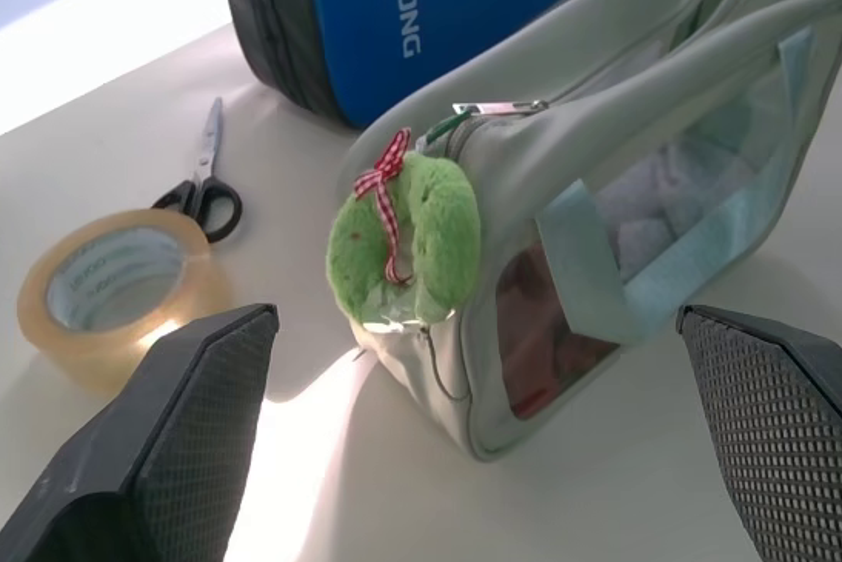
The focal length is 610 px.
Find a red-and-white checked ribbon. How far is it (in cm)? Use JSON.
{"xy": [373, 180], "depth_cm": 20.1}
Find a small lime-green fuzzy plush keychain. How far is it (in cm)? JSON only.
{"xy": [417, 194], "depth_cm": 18.9}
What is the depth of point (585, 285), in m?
0.23
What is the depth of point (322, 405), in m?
0.32
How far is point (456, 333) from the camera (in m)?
0.22
